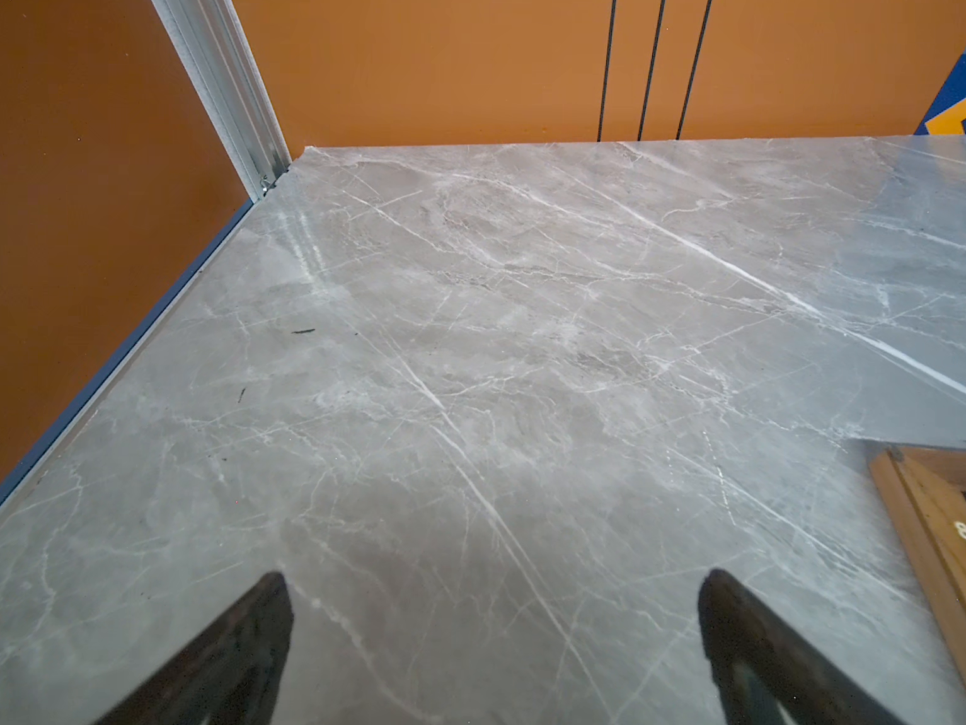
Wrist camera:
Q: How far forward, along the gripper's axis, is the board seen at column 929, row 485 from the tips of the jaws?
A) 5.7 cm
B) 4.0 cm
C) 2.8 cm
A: A
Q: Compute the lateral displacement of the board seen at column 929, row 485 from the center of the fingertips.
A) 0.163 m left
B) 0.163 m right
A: B
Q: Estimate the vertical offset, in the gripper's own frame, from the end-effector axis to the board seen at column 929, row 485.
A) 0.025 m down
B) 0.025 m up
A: A
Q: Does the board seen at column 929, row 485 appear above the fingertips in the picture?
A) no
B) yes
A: B
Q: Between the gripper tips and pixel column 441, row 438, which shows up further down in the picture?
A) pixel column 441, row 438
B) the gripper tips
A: B
